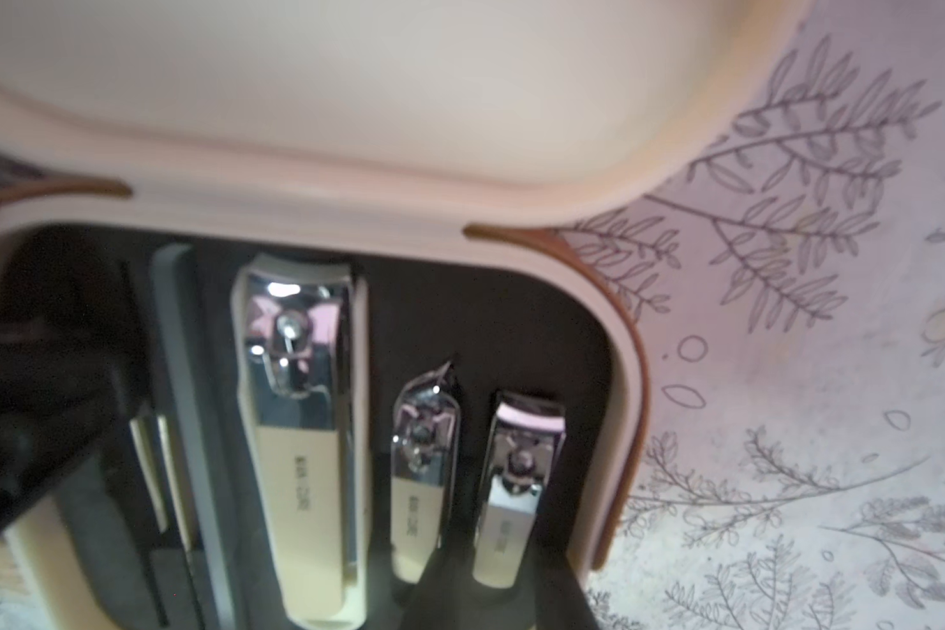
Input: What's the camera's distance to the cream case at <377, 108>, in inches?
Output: Roughly 2.6 inches from the viewpoint.
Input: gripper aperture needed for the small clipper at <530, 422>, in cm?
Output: Approximately 1.2 centimeters.
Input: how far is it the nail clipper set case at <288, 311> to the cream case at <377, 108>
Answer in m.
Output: Around 0.031 meters, point to point.
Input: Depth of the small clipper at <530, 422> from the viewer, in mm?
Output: Approximately 82 millimeters.
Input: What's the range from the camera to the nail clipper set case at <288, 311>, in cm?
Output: 6.4 centimeters.
